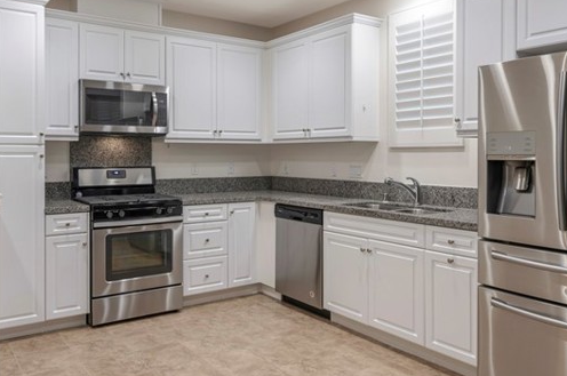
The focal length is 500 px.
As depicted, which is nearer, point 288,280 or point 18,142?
point 18,142

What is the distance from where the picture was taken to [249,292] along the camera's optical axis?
4906 mm

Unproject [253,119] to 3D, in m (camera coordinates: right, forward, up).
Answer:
(-0.33, 5.01, 0.70)

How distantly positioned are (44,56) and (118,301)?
1982 mm

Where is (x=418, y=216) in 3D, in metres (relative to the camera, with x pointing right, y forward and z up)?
(0.84, 3.31, -0.17)

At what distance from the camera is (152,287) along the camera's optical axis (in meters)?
4.10

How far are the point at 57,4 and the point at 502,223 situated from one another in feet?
12.5

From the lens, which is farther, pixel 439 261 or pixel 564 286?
pixel 439 261

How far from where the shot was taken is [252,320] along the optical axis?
4.16 m

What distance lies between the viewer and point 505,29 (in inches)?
121

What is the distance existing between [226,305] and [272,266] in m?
0.54

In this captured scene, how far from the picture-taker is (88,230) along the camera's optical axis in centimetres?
377

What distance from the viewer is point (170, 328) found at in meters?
3.91

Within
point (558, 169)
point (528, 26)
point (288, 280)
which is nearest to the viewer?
point (558, 169)

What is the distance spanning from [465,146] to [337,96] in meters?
1.15

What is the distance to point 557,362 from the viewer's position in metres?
2.56

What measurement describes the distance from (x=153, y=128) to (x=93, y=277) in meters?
1.32

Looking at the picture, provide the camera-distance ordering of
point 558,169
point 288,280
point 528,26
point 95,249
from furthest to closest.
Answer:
point 288,280 → point 95,249 → point 528,26 → point 558,169

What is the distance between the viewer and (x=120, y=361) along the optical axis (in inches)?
128

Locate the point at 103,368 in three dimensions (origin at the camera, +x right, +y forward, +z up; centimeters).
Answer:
(-115, 315, -114)

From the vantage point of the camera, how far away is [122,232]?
3894 millimetres

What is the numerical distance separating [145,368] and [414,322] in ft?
5.72

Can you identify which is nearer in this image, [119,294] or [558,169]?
[558,169]
